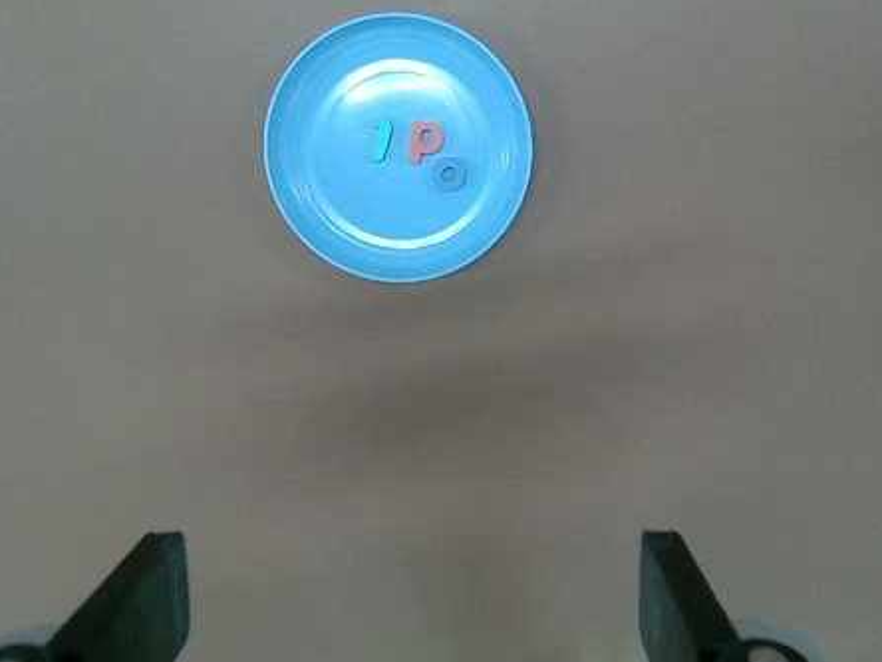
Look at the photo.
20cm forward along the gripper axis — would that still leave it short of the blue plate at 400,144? yes
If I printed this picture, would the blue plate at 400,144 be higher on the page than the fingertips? yes
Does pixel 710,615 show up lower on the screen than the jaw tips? yes
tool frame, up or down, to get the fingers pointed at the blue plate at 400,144 up
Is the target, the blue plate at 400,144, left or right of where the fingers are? left
